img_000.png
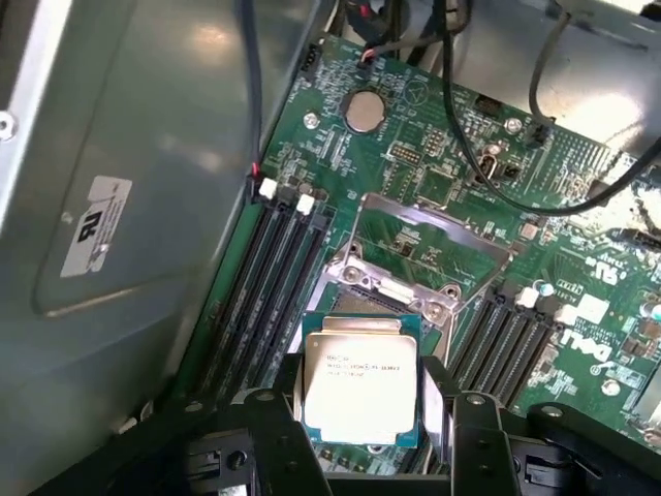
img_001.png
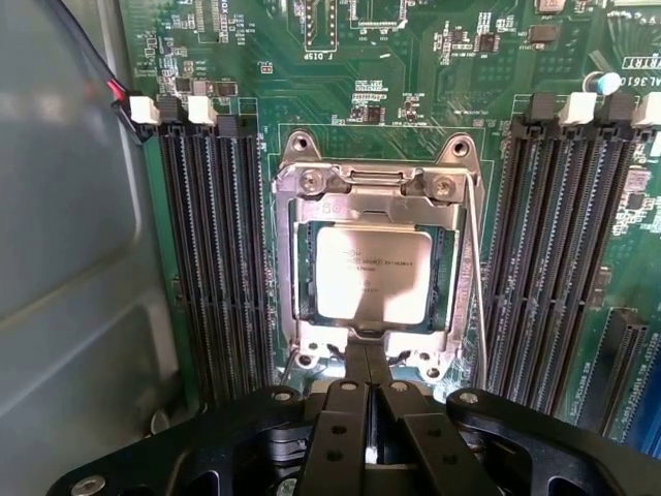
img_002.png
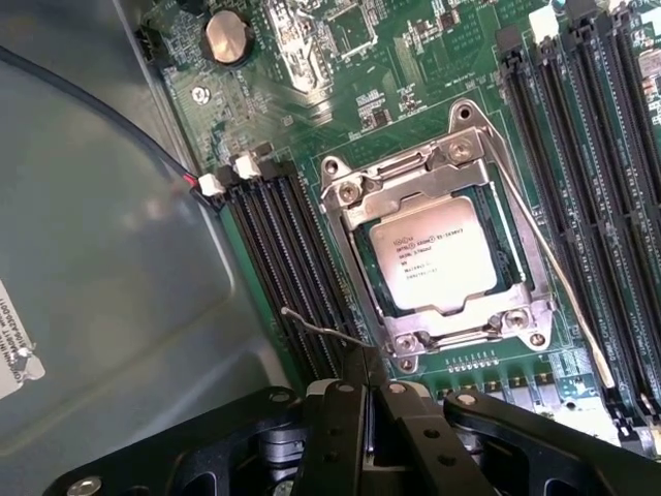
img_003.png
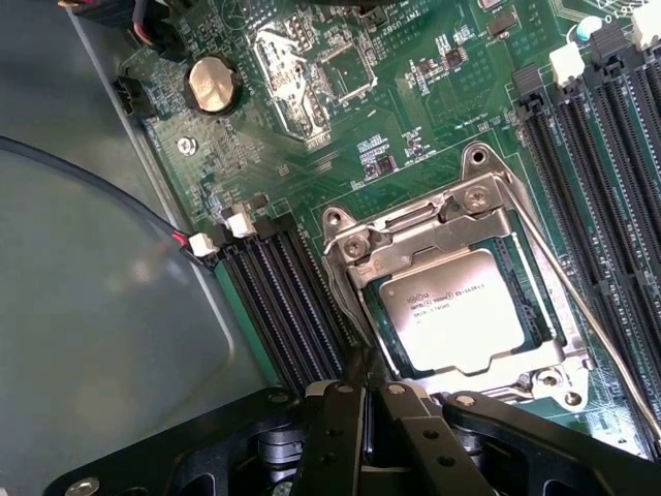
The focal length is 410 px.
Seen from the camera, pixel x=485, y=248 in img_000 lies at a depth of 6.1 inches.
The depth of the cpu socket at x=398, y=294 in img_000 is 8.1 inches.
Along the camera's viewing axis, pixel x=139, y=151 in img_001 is 6.2 inches out.
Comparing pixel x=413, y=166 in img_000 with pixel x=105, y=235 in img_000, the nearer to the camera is pixel x=105, y=235 in img_000.
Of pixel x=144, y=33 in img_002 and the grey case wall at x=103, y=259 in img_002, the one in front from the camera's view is the grey case wall at x=103, y=259 in img_002.
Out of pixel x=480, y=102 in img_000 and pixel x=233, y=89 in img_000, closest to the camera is pixel x=233, y=89 in img_000.
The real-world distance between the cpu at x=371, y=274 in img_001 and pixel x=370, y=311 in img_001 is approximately 0.7 inches.
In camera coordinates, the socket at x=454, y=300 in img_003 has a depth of 5.7 inches.
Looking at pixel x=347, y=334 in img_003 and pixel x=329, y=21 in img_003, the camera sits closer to pixel x=329, y=21 in img_003.
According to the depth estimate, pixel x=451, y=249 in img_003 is 5.6 inches from the camera.
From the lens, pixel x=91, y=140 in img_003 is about 6.0 inches away.
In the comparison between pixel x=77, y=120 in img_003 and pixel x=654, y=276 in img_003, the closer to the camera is pixel x=654, y=276 in img_003.
